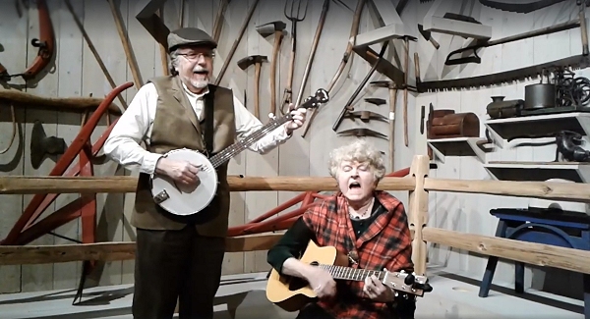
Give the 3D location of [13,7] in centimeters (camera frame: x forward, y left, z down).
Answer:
(276, 163, -88)

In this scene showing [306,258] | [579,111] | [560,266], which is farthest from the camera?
[579,111]

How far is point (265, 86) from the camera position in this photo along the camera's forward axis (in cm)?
348

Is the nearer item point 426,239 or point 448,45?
point 426,239

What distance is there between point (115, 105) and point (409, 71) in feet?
7.93

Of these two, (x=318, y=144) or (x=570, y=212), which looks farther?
(x=318, y=144)

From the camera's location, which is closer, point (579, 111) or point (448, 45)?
point (579, 111)

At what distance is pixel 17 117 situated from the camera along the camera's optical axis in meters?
2.79

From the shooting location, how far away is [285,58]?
354 cm

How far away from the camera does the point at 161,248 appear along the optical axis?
1.72m

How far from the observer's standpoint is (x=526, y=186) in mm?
2359

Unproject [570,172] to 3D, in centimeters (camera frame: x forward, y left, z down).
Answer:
(284, -164, 8)

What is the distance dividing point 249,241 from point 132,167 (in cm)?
102

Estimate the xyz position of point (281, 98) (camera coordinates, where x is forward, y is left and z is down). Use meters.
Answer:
(3.51, 0.10, -0.45)

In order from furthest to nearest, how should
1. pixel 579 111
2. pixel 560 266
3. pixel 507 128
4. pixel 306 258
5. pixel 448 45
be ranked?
pixel 448 45 > pixel 507 128 > pixel 579 111 > pixel 560 266 > pixel 306 258

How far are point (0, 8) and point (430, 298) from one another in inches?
119

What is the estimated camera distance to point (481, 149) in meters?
3.41

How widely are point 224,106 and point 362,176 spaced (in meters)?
0.62

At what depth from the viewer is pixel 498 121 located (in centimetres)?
307

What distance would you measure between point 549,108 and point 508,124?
421 millimetres

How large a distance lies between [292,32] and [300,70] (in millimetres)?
279

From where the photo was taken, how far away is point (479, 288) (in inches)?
126

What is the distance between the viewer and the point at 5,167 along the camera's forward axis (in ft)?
9.18
